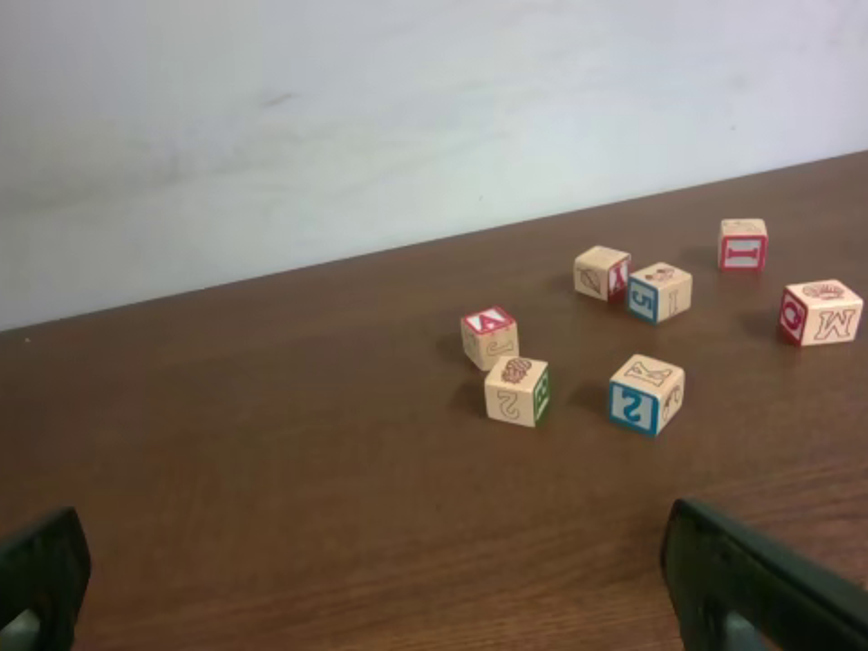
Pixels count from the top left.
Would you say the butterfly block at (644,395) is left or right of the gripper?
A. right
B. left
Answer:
A.
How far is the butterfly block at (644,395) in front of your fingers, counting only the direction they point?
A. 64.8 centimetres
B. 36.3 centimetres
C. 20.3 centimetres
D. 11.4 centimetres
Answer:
C.
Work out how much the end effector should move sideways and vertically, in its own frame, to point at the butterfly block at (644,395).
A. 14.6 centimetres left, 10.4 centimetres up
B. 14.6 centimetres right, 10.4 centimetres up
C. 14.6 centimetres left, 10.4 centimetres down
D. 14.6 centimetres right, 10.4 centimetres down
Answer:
D.
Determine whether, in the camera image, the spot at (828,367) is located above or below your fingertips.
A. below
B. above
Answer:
B.
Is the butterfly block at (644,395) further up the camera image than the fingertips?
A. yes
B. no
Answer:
A.
